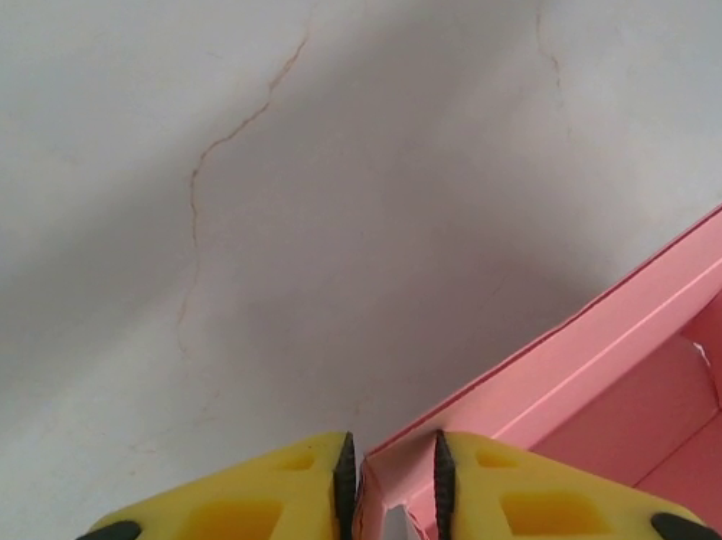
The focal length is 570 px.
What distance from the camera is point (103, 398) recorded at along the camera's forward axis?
195mm

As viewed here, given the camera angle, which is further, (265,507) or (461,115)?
(461,115)

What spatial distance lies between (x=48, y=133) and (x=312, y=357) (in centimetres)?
12.1

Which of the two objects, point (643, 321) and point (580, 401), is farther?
point (580, 401)

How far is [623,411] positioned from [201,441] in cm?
15.4

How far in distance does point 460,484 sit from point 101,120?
0.185m

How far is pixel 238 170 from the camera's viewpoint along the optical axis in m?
0.210

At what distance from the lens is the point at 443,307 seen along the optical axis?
219mm

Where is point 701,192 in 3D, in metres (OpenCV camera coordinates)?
(0.153, -0.035, 0.246)

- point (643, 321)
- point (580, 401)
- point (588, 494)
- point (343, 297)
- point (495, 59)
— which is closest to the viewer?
point (588, 494)

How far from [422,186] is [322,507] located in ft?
0.550

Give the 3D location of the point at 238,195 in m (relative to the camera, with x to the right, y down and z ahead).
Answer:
(-0.045, -0.027, 0.209)

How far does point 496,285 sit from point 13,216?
175mm

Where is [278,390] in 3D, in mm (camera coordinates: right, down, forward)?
(-29, 43, 205)

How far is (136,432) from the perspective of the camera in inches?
7.70

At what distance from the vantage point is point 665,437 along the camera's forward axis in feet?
0.687

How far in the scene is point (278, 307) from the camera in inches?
8.18

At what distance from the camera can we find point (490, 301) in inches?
8.77

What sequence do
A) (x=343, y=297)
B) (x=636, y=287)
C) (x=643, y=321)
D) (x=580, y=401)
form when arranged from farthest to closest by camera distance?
(x=343, y=297) > (x=580, y=401) > (x=643, y=321) > (x=636, y=287)

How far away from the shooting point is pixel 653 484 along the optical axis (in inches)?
7.99

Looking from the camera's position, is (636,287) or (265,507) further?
(636,287)

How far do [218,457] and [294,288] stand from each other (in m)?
0.064

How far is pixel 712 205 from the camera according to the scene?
0.247m
